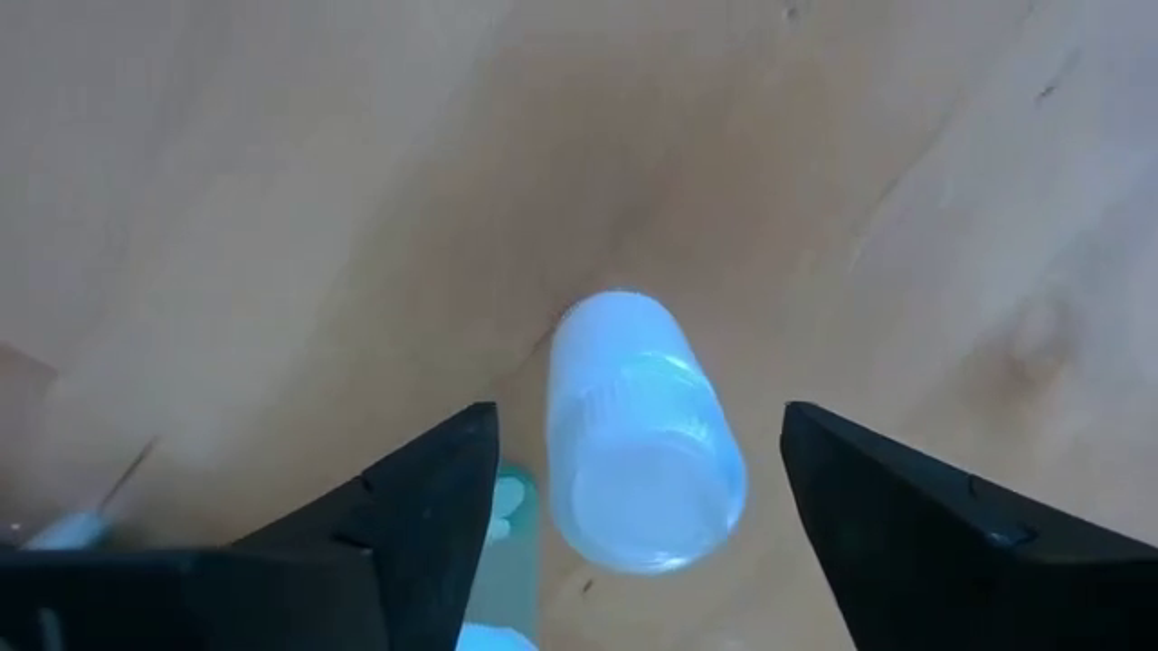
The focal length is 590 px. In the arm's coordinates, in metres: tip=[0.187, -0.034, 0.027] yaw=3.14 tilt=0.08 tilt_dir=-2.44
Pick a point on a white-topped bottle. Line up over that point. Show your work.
White-topped bottle: at (648, 478)
Spot straight below the gripper: (638, 433)
Error right in the picture ≈ -0.001 m
Error up in the picture ≈ 0.003 m
Picture right, in the arm's axes = (cos(yaw), sin(yaw)) = (cos(3.14), sin(3.14)) = (-1.000, 0.002)
Picture up, in the arm's axes = (-sin(yaw), cos(yaw)) = (-0.002, -1.000)
Move = error right × picture right + error up × picture up = -0.001 × (-1.000, 0.002) + 0.003 × (-0.002, -1.000) = (0.001, -0.003) m
Goal = tip + move = (0.187, -0.034) + (0.001, -0.003) = (0.188, -0.037) m
Distance to move = √(0.001² + (-0.003)²) = 0.003 m
Lined up already (within 0.02 m)? 0.003 < 0.02, so yes
